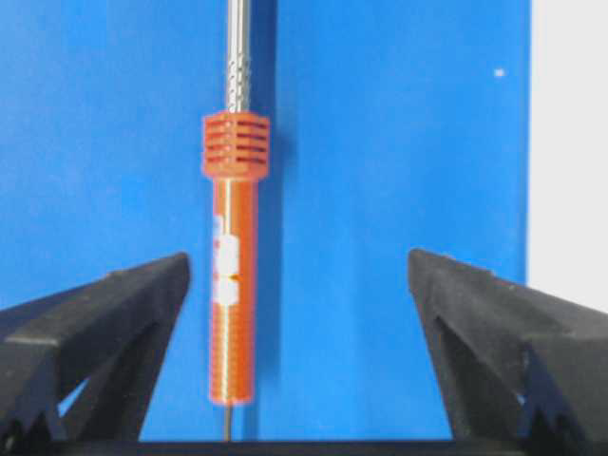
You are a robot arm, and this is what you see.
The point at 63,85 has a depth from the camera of 23.6cm.
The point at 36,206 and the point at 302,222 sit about 10.2cm from each other.
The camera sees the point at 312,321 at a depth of 24.4cm.
